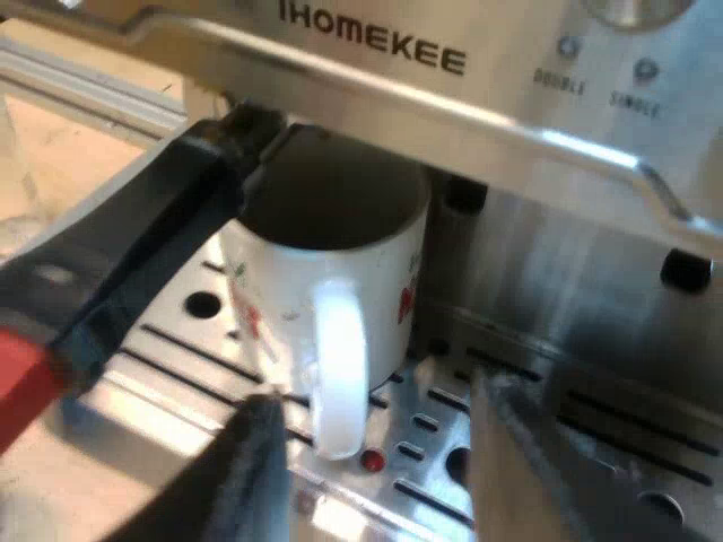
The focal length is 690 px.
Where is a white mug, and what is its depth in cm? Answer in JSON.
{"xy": [322, 253], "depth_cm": 24.8}
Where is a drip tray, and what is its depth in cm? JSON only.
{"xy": [166, 392], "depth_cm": 32.6}
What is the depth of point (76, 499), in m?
0.341
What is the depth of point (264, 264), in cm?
26.0
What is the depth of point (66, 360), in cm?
16.9
